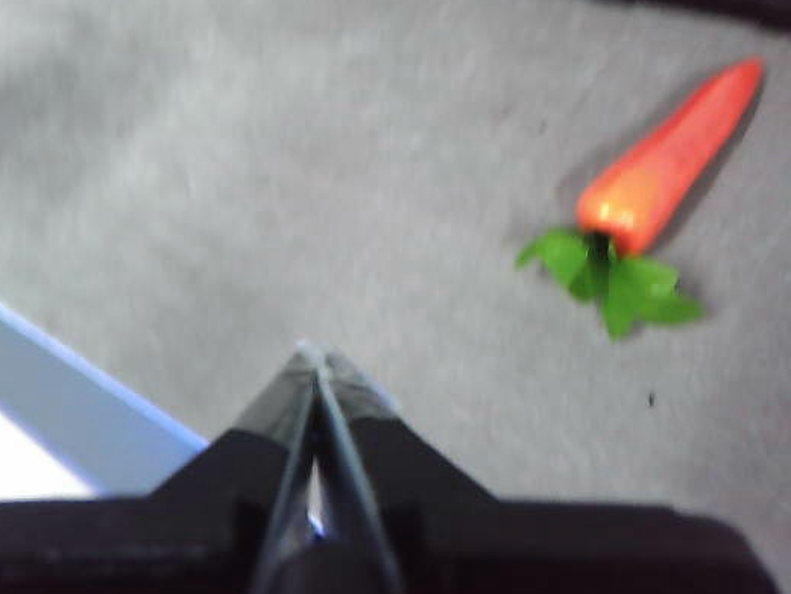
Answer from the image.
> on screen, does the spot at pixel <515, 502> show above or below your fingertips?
below
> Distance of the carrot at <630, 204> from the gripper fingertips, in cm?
25.4
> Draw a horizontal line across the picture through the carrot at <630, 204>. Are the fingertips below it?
yes
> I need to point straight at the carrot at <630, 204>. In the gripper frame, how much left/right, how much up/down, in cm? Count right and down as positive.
15.2, 3.5
